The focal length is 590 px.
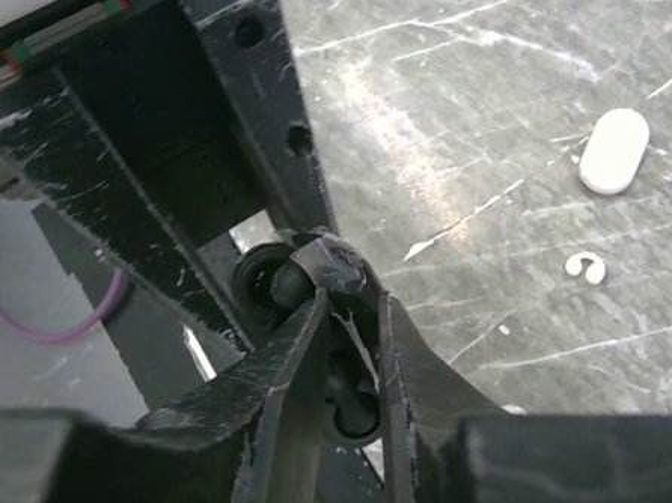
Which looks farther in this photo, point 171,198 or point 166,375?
point 166,375

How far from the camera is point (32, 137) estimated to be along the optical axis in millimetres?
132

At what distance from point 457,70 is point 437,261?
0.16m

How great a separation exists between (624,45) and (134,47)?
433 mm

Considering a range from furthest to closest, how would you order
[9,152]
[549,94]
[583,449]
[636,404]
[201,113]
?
[549,94] > [636,404] > [201,113] > [9,152] > [583,449]

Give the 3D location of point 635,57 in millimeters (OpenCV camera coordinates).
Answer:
(237, -154, 450)

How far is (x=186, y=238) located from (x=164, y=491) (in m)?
0.12

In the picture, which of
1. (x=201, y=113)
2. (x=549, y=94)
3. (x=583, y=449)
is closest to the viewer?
(x=583, y=449)

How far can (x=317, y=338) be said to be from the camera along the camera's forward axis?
0.12m

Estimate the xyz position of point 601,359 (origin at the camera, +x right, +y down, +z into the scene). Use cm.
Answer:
(19.1, 7.7, 41.6)

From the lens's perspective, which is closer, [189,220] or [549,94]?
[189,220]

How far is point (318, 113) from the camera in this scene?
0.48 meters

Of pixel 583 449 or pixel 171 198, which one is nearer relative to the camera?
pixel 583 449

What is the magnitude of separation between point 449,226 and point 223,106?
0.32 m

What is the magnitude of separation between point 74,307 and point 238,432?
45.1 cm

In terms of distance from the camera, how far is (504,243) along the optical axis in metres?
0.44

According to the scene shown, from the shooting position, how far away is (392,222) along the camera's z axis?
1.493ft

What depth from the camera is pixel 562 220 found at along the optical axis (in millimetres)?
437

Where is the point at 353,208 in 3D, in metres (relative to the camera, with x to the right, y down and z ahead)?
(0.014, -0.034, 0.462)

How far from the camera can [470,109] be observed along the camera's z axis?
0.46 metres

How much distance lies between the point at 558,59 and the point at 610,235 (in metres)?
0.15

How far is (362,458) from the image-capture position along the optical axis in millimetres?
428

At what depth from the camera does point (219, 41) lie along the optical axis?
13.9cm
